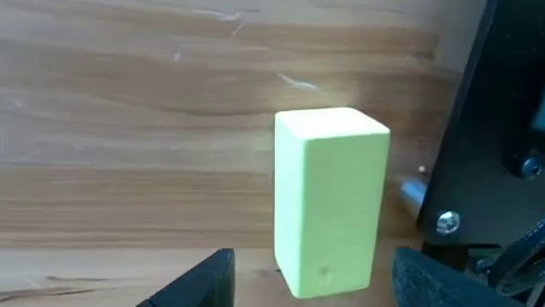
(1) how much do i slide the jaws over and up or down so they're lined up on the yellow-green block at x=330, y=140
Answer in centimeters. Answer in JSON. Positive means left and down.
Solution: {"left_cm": -0.5, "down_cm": -2.9}
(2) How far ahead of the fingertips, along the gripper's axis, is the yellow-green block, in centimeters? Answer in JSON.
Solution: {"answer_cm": 2.2}
